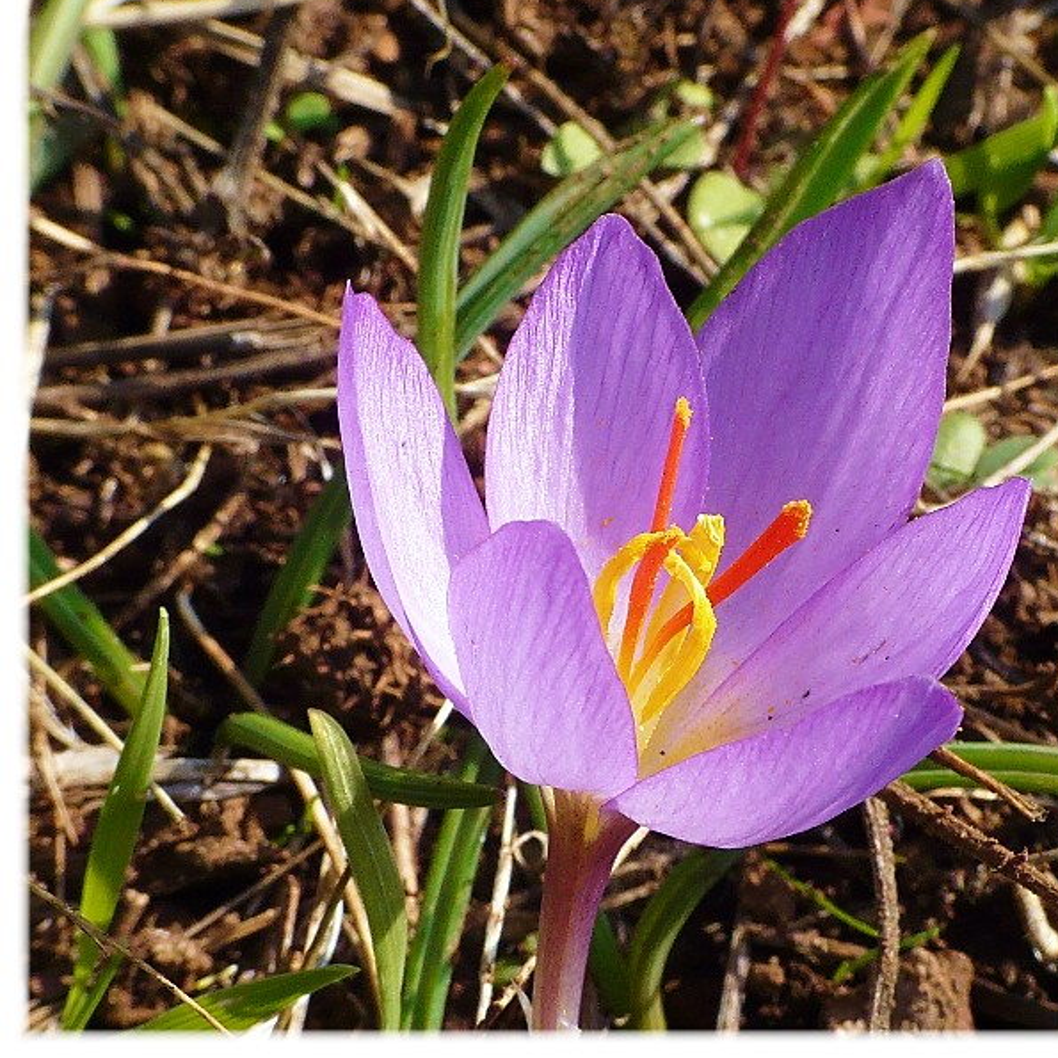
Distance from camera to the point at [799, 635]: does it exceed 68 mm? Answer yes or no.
Yes.
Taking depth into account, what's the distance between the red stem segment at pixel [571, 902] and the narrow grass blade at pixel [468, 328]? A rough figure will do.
49 mm.
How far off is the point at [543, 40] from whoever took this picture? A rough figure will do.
209 mm.
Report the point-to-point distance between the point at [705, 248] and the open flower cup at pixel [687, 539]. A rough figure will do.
58 mm.
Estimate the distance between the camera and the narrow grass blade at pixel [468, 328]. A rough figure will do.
173 mm.
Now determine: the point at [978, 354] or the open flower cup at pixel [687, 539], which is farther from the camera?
The point at [978, 354].
